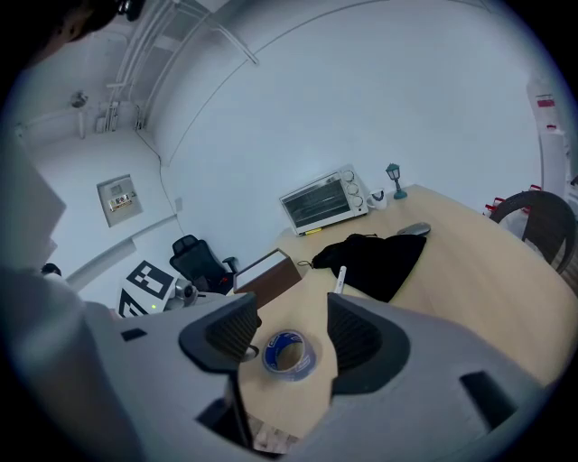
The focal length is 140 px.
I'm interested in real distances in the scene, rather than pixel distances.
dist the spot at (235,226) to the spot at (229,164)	587 mm
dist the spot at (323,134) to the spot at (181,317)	958 mm
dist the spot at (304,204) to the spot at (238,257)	1158 mm
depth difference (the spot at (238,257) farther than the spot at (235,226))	206 mm
